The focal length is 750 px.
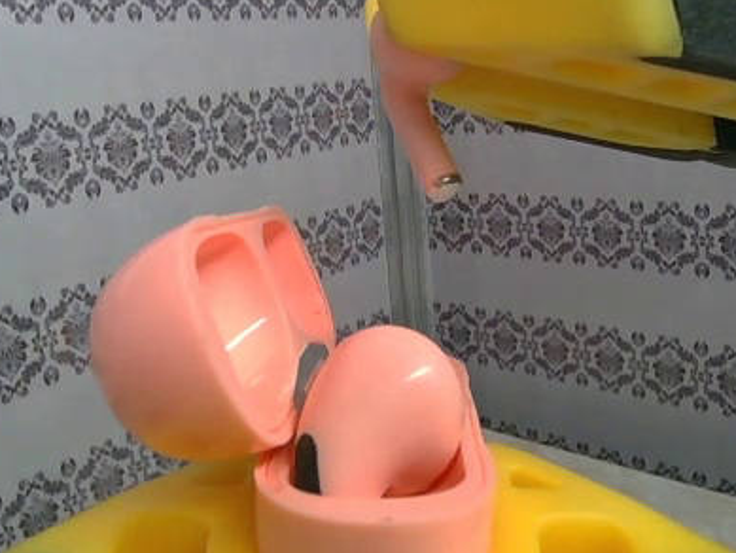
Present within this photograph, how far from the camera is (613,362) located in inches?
30.03

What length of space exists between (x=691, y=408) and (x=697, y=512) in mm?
120

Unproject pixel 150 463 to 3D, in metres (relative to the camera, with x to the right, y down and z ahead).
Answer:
(-0.187, 0.159, 0.653)

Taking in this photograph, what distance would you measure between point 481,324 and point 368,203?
0.619 feet

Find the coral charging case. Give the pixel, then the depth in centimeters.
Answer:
(371, 542), 5.8 centimeters

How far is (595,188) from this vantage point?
2.370 feet

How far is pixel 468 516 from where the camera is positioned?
0.060 m

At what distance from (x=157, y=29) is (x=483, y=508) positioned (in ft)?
2.022

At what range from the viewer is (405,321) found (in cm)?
88.6

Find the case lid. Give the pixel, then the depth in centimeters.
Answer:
[207,336], 6.0 centimeters

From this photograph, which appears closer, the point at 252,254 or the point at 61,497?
the point at 252,254

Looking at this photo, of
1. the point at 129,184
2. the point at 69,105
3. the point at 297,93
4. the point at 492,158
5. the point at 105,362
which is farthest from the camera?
the point at 492,158

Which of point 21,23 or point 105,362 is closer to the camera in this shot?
point 105,362

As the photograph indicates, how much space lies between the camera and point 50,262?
56.2cm

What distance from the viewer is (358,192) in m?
0.823

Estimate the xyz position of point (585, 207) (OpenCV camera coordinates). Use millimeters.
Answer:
(216, -69, 735)

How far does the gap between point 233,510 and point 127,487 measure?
24.16 inches

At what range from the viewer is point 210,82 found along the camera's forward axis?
2.144 feet

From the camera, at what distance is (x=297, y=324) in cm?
8.6
